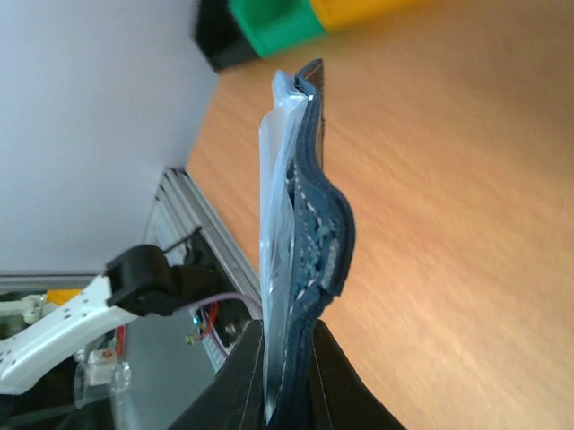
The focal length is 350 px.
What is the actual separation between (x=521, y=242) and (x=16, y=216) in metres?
0.783

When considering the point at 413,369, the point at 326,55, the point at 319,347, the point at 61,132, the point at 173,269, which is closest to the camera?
the point at 319,347

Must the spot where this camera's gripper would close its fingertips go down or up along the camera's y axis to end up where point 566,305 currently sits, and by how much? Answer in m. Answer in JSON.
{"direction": "down", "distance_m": 0.027}

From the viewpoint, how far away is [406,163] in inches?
12.78

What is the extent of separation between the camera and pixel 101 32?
1.835 ft

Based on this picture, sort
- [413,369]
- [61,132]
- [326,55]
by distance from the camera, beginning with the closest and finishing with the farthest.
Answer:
[413,369] → [326,55] → [61,132]

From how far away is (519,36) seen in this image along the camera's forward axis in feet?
0.864

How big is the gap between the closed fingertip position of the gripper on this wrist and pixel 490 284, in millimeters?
226

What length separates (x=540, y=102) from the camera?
24.9cm

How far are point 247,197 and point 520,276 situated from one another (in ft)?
1.167

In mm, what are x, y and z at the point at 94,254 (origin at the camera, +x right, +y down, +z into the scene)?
(-422, 94, 778)

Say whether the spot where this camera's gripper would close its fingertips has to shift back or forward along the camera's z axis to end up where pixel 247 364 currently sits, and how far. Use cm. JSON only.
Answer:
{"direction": "back", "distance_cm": 2.9}

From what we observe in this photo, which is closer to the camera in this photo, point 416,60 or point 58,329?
point 416,60

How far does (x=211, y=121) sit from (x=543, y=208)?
52.2 cm

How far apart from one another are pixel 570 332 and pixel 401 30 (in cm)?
29.1

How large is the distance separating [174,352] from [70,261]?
1.076 feet

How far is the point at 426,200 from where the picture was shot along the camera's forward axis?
12.06 inches

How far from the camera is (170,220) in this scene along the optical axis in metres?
0.703

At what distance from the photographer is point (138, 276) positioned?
443 millimetres

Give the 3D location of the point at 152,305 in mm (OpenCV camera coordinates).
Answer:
(-173, 123, 460)

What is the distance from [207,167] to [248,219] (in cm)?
16.7

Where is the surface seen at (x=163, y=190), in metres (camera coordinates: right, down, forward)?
(-0.257, -0.047, 0.749)

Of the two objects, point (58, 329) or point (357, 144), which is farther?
point (58, 329)

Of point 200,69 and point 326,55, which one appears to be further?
point 200,69

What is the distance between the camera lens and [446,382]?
277mm

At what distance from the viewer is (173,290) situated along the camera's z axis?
0.467 meters

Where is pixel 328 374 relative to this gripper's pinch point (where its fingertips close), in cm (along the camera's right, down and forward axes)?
(0.7, -0.5, -3.3)
